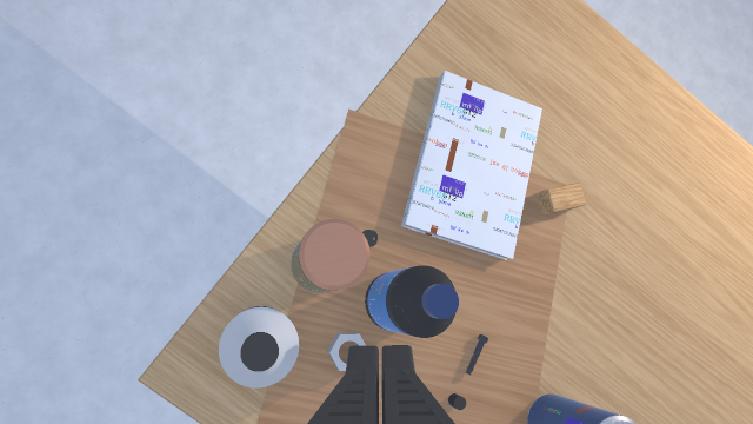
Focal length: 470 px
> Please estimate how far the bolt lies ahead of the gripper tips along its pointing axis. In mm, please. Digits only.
375
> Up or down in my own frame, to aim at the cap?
down
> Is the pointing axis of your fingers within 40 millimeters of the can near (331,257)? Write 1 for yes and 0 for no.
0
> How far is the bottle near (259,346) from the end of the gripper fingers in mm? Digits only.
250
